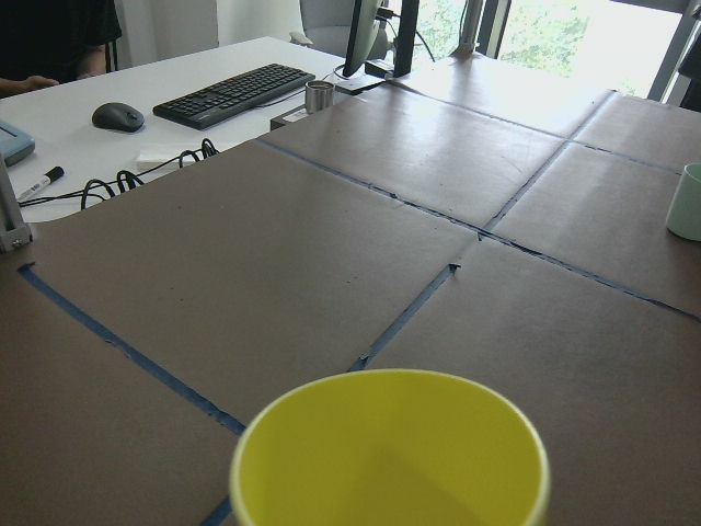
small metal cup pixel - x=319, y=98
keyboard visible - YES
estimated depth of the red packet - No red packet in view
farther target (point x=505, y=270, point x=349, y=58) - Point x=349, y=58
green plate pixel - No green plate in this image
